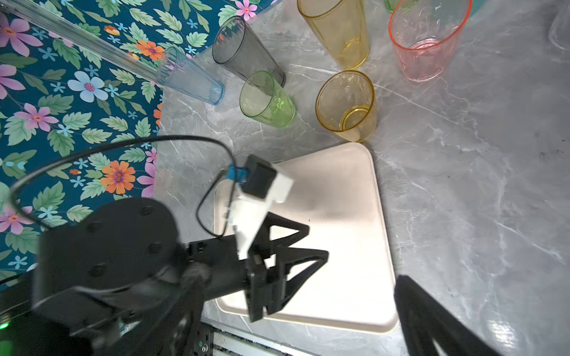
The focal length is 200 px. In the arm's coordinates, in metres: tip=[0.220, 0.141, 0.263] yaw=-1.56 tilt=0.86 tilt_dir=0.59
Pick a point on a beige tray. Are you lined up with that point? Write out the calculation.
Beige tray: at (345, 298)
Spot straight below the gripper: (385, 239)
Error right in the image ≈ -0.068 m
Error up in the image ≈ -0.086 m
Image right, in the arm's axes = (cos(yaw), sin(yaw)) = (cos(-1.56), sin(-1.56)) = (0.011, -1.000)
Image up, in the arm's axes = (-sin(yaw), cos(yaw)) = (1.000, 0.011)
Move = error right · image right + error up · image up = -0.068 · (0.011, -1.000) + (-0.086) · (1.000, 0.011) = (-0.087, 0.067) m
Target = tip + move = (0.220, 0.141) + (-0.087, 0.067) = (0.133, 0.208) m
Distance to move = √((-0.087)² + 0.067²) = 0.110 m
Lined up (within 0.02 m)? 0.110 ≥ 0.02, so no
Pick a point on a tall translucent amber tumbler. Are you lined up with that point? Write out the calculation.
Tall translucent amber tumbler: at (335, 19)
Spot straight below the gripper: (385, 239)
Error right in the image ≈ -0.017 m
Error up in the image ≈ 0.275 m
Image right, in the arm's axes = (cos(yaw), sin(yaw)) = (cos(-1.56), sin(-1.56)) = (0.011, -1.000)
Image up, in the arm's axes = (-sin(yaw), cos(yaw)) = (1.000, 0.011)
Move = error right · image right + error up · image up = -0.017 · (0.011, -1.000) + 0.275 · (1.000, 0.011) = (0.275, 0.020) m
Target = tip + move = (0.220, 0.141) + (0.275, 0.020) = (0.495, 0.161) m
Distance to move = √(0.275² + 0.020²) = 0.276 m
Lined up (within 0.02 m)? 0.276 ≥ 0.02, so no
